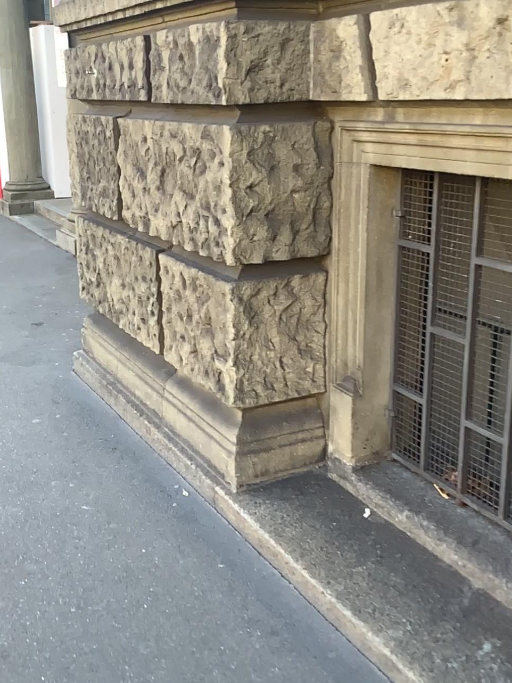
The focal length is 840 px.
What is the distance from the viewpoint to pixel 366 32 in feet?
7.94

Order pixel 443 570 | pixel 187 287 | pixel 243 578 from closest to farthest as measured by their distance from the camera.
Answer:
pixel 443 570 < pixel 243 578 < pixel 187 287

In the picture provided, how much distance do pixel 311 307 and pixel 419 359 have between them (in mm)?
396

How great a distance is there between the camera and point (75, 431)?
3.71m

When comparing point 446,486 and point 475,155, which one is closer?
point 475,155

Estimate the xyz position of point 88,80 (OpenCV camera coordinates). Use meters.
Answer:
(-0.75, -1.17, 3.68)

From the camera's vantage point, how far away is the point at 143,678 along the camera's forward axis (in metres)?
2.19

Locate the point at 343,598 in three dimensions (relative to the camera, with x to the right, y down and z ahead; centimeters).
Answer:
(24, 71, 237)

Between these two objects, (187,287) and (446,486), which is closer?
(446,486)

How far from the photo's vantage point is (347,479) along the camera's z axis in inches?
114

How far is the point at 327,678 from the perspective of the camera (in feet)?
7.08

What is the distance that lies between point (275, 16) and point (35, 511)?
189 cm

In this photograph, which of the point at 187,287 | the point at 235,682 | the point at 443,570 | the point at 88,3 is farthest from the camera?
the point at 88,3

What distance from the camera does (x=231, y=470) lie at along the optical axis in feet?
9.80

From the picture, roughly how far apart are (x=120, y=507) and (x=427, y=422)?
1124 millimetres

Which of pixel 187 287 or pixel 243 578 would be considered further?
pixel 187 287

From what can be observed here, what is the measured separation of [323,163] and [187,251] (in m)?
0.63

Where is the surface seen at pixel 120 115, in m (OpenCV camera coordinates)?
(-0.57, -0.95, 3.47)

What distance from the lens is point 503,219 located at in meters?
2.33

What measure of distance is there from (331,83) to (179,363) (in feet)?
4.16

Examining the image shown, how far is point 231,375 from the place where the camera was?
2.87 metres

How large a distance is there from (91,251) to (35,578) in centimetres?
185

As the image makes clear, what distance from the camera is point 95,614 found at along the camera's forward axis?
8.02ft
